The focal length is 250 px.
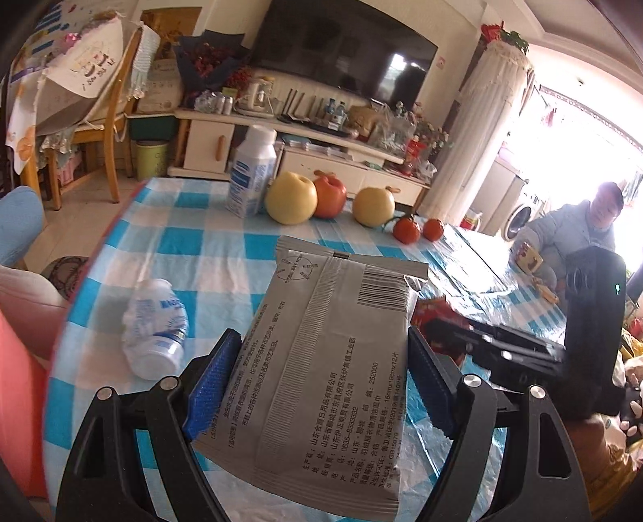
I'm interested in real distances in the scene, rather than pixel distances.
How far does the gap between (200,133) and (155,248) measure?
1135 mm

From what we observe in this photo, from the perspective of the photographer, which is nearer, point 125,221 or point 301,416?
point 301,416

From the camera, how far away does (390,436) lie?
7.5 cm

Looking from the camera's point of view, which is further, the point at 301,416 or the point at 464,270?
the point at 464,270

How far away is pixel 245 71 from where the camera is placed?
1112 mm

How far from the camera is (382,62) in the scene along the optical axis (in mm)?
1275

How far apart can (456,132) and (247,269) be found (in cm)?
197.5

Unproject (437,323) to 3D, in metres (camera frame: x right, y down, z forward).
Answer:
(0.085, 0.045, 0.166)

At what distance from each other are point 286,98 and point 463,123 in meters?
1.310

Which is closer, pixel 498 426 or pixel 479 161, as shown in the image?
pixel 498 426

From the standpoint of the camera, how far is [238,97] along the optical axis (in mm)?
1142

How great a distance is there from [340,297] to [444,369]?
0.060 metres

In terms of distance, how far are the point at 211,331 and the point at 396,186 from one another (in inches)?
68.37

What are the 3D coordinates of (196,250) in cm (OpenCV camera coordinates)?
(-15.0, -1.3, 27.4)

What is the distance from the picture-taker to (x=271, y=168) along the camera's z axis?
342 millimetres

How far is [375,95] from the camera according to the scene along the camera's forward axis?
1450 mm

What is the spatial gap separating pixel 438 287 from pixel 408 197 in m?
1.579

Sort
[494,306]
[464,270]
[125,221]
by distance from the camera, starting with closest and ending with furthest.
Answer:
[125,221] → [494,306] → [464,270]

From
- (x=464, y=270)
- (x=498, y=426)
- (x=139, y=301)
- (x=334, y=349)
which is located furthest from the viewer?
(x=464, y=270)

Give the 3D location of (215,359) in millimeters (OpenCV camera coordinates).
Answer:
(-41, 38, 84)

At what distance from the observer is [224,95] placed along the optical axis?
3.376 feet

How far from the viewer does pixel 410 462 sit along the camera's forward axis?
15.1 cm

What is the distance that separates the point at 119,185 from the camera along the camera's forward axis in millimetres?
1050
